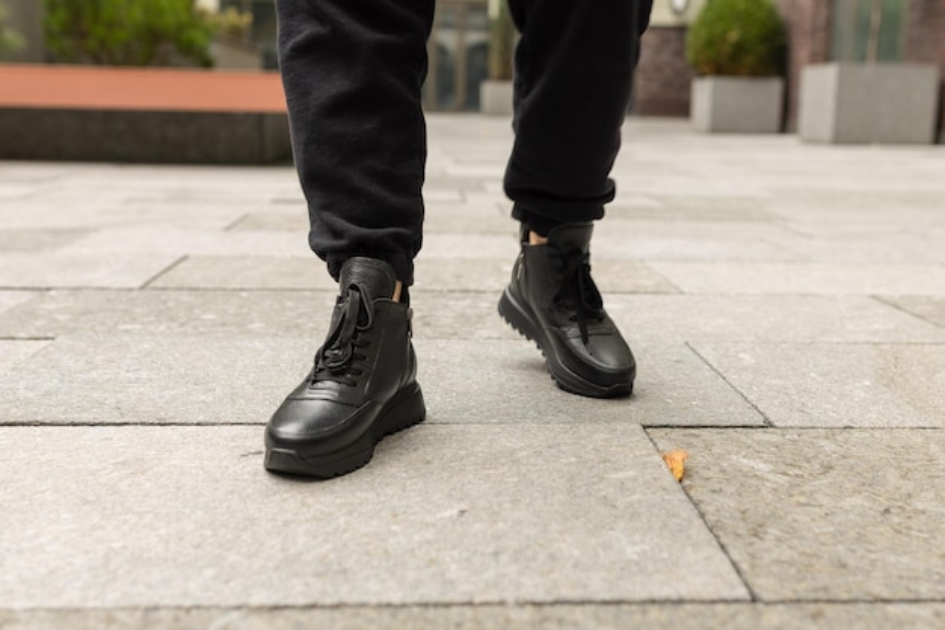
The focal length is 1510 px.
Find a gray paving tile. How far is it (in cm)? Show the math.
Pixel: (426, 274)
Endpoints: (163, 274), (675, 287)
Span in pixels = √((675 − 163)² + (287 − 274)²) = 512 px
Actual span ≈ 92.0 cm
Depth = focal length × actual span ÷ span in pixels = 1510 × 92.0 ÷ 512 = 271.3 cm
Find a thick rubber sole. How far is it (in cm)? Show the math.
Pixel: (360, 447)
Endpoints: (270, 472), (424, 405)
Span in pixels = √((424 − 270)² + (472 − 405)²) = 168 px
Actual span ≈ 17.4 cm
Depth = focal length × actual span ÷ span in pixels = 1510 × 17.4 ÷ 168 = 156.4 cm
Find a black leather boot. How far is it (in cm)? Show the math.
Pixel: (350, 381)
Endpoints: (311, 475), (393, 271)
Span in pixels = √((393 − 311)² + (475 − 271)²) = 220 px
Actual span ≈ 23.5 cm
Depth = focal length × actual span ÷ span in pixels = 1510 × 23.5 ÷ 220 = 161.3 cm
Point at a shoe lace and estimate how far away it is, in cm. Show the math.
Pixel: (344, 340)
Endpoints: (332, 379), (361, 287)
Span in pixels = √((361 − 332)² + (379 − 287)²) = 96 px
Actual span ≈ 10.3 cm
Depth = focal length × actual span ÷ span in pixels = 1510 × 10.3 ÷ 96 = 162.0 cm
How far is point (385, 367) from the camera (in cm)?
164.6
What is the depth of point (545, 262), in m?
1.91
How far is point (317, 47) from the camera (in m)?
1.62
